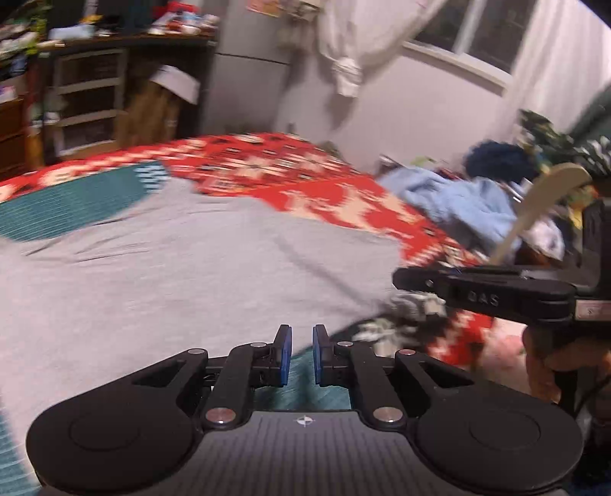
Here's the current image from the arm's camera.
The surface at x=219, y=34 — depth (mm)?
About 1084 mm.

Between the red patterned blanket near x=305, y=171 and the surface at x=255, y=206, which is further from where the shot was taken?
Probably the red patterned blanket near x=305, y=171.

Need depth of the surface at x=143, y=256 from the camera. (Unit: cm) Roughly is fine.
Its depth is about 21 cm.

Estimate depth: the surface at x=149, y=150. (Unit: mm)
397 mm or so.

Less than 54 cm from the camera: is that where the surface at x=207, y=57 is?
No

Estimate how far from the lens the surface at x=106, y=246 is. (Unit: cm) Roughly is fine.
20 cm or so.

